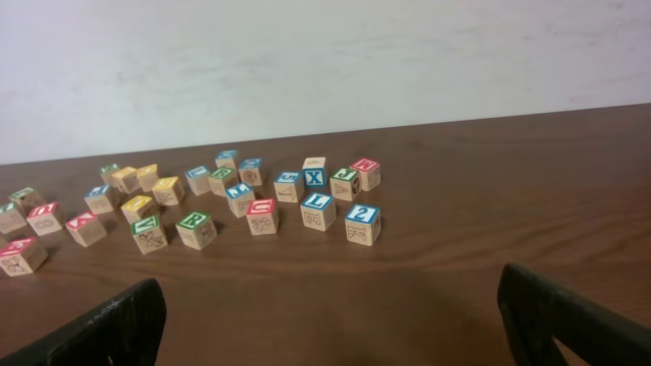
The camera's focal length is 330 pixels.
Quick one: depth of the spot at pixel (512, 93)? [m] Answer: about 0.562 m
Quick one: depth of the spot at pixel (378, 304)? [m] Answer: about 0.286 m
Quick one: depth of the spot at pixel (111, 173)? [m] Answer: about 0.529 m
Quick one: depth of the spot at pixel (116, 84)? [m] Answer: about 0.603 m
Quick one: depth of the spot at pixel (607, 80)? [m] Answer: about 0.540 m
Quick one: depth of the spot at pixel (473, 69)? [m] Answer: about 0.547 m
